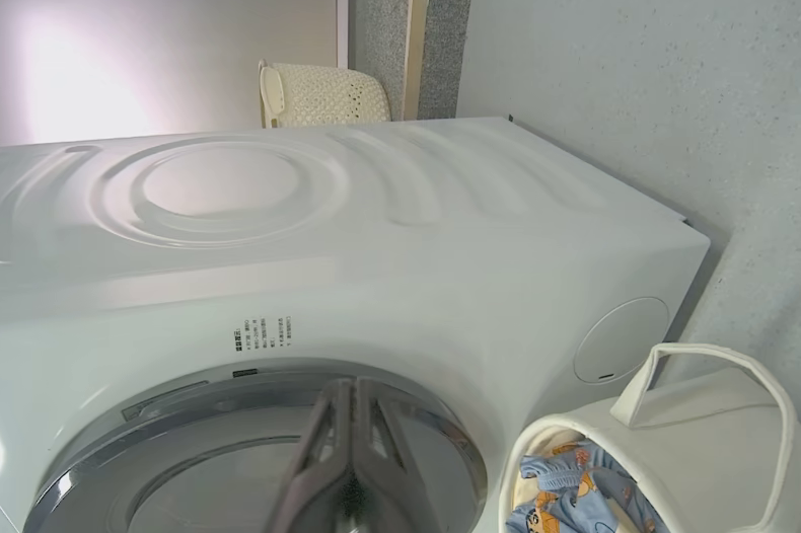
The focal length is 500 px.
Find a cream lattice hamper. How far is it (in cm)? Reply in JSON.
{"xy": [322, 95], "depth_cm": 97.0}
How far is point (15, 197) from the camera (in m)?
0.482
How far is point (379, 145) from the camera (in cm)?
66.1
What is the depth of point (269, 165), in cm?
57.5
